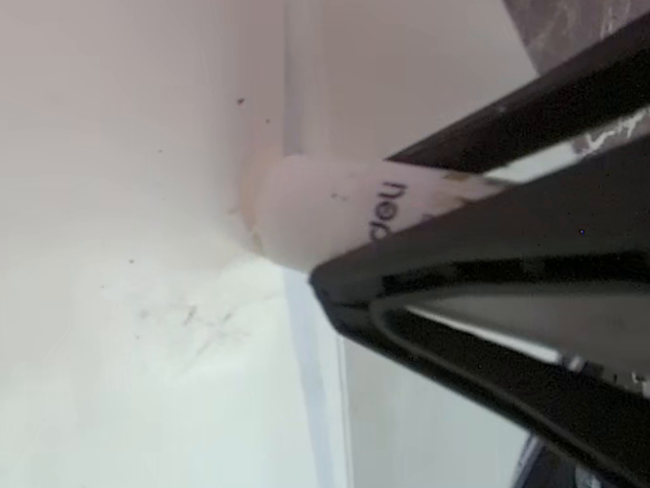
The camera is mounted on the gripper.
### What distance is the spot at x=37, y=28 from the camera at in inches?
About 4.7 inches.

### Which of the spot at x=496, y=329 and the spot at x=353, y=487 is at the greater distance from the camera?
The spot at x=353, y=487.

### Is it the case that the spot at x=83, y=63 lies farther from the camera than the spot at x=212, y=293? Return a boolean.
False

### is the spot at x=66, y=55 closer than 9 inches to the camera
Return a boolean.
True

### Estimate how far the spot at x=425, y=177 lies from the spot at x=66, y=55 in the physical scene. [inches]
About 2.9 inches.

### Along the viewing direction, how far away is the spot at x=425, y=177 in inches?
About 5.1 inches.

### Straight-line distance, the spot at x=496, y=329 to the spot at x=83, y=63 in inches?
About 3.5 inches.

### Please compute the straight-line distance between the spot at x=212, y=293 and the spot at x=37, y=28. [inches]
About 2.9 inches.

